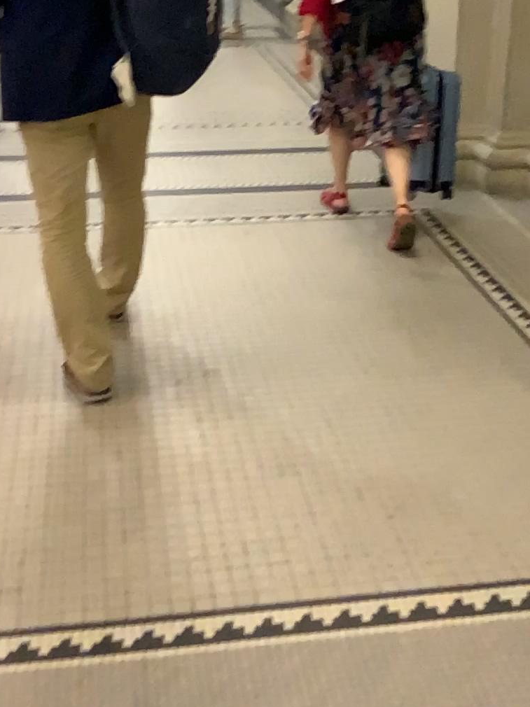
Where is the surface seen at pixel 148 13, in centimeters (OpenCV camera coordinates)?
(-30, -86, 278)

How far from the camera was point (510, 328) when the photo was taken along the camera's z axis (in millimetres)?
3713

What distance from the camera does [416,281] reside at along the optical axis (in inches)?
161

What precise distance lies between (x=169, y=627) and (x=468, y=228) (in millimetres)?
2768

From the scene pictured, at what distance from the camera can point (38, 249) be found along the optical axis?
158 inches

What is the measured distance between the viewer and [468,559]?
8.31 ft

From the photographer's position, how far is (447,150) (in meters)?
4.66

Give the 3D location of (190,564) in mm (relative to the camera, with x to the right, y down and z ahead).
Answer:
(-164, 460, 2524)

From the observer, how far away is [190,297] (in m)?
3.91

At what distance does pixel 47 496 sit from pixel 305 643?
795mm

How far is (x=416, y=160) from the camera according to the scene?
4.41 meters

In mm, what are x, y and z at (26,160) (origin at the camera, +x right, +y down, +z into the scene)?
(-651, -527, 3040)

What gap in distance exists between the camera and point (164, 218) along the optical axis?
4717 millimetres

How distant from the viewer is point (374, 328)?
3.69 m
